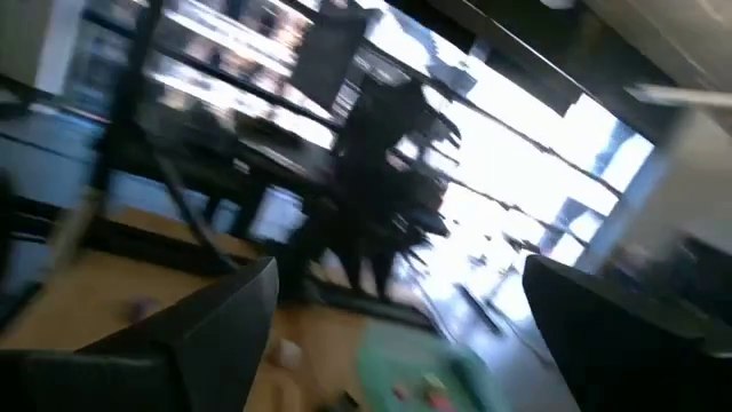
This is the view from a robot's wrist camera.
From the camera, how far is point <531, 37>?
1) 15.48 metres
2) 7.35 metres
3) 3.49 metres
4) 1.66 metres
3) 3.49 metres
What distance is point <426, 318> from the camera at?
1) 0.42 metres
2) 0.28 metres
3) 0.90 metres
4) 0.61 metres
3) 0.90 metres
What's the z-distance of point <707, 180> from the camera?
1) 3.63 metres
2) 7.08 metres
1) 3.63 metres
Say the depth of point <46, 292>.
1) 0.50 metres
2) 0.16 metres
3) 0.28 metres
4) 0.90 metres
1) 0.50 metres
